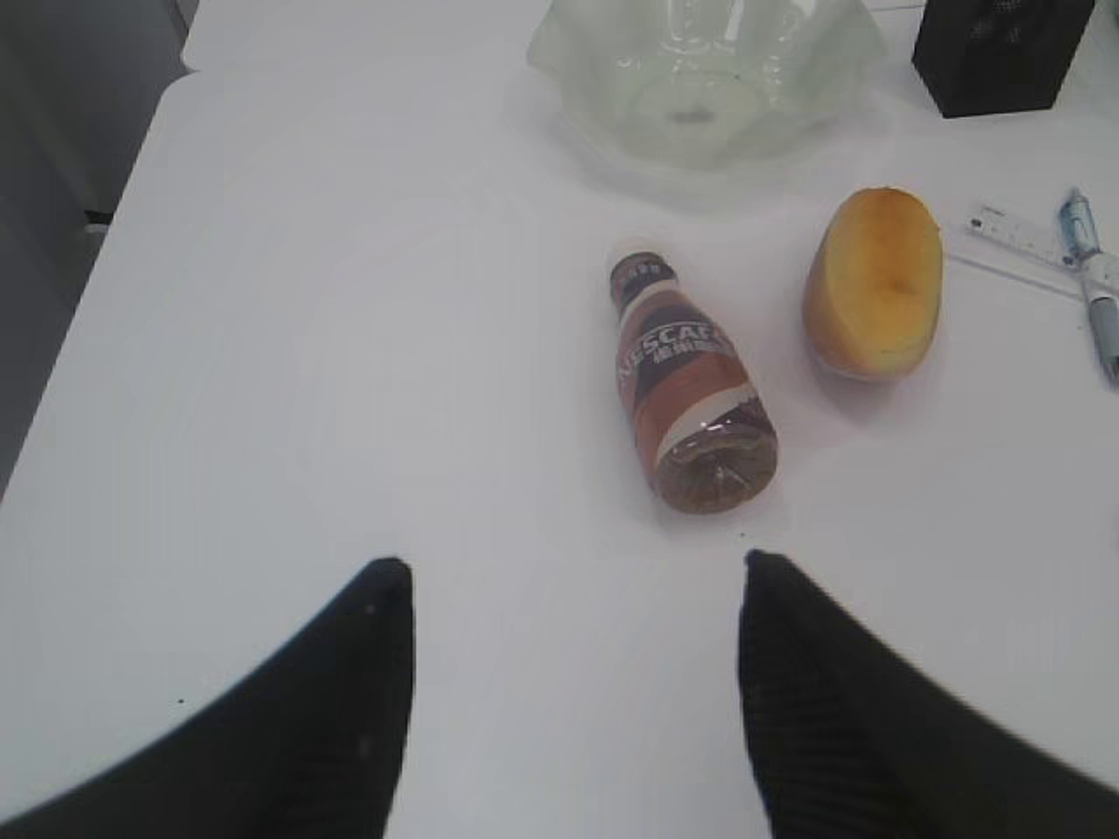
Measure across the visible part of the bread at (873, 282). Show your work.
True size ~ 6.1 cm
Endpoints: (810, 272), (941, 294)
Apparent size = sqrt((941 - 810)**2 + (294 - 272)**2) = 133 px
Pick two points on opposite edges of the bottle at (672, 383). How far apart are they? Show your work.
True size ~ 5.6 cm
Endpoints: (621, 401), (741, 361)
Apparent size = sqrt((741 - 621)**2 + (401 - 361)**2) = 126 px
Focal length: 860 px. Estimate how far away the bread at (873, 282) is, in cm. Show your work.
Depth = focal length * true size / apparent size = 860 * 6.1 / 133 = 39.4 cm
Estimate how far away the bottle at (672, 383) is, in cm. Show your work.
Depth = focal length * true size / apparent size = 860 * 5.6 / 126 = 38.2 cm
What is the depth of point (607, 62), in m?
0.60
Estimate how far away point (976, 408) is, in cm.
42.4
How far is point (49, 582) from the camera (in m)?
0.40
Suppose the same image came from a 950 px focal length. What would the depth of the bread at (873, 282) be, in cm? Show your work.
Depth = focal length * true size / apparent size = 950 * 6.1 / 133 = 43.6 cm
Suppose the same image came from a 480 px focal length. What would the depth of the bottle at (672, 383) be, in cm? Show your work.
Depth = focal length * true size / apparent size = 480 * 5.6 / 126 = 21.3 cm
